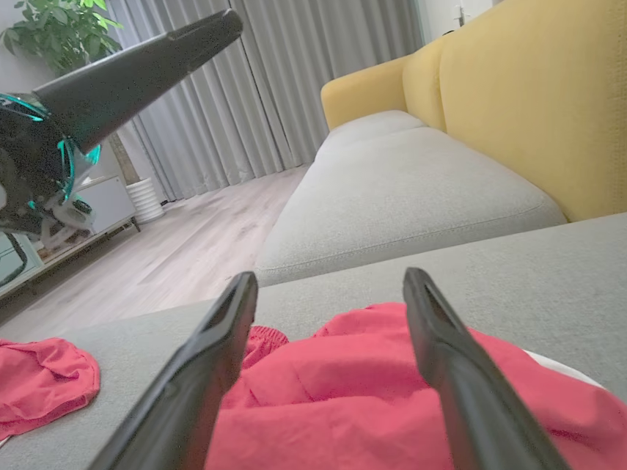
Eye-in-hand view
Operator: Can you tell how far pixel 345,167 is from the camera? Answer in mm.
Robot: It's roughly 1095mm from the lens.
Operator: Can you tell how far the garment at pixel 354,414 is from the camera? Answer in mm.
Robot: It's roughly 175mm from the lens.
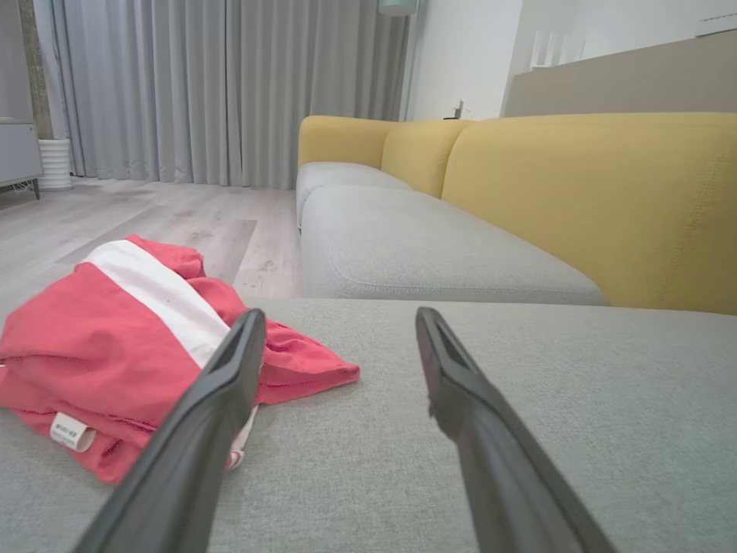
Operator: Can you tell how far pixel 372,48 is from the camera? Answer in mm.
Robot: It's roughly 3395mm from the lens.
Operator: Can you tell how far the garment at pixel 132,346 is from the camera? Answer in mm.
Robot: It's roughly 206mm from the lens.
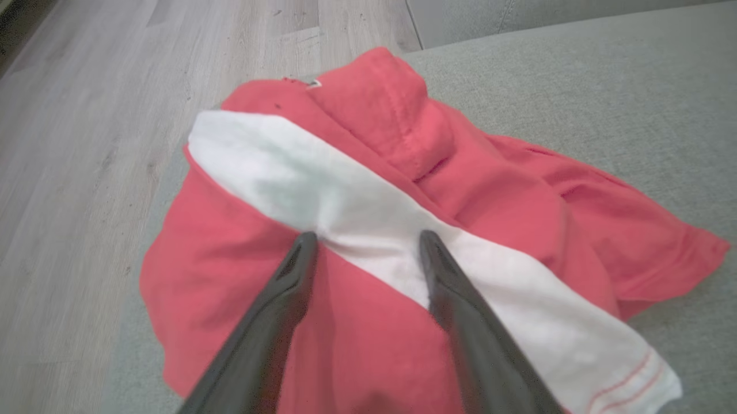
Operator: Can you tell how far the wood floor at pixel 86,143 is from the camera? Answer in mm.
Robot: It's roughly 895mm from the lens.
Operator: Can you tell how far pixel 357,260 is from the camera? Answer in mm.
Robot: It's roughly 105mm from the lens.
